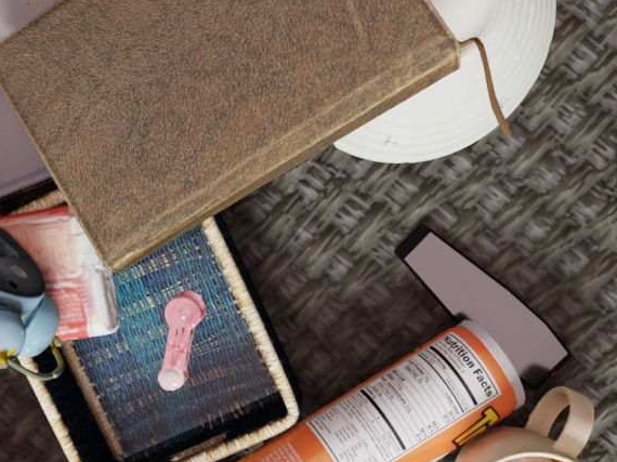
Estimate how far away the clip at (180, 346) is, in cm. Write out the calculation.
Endpoints: (190, 291), (163, 389)
True size: about 5.9 cm
Apparent size = sqrt((190 - 163)^2 + (389 - 291)^2) = 102 px
Focal length: about 990 px
Depth = focal length * true size / apparent size = 990 * 5.9 / 102 = 57.3 cm
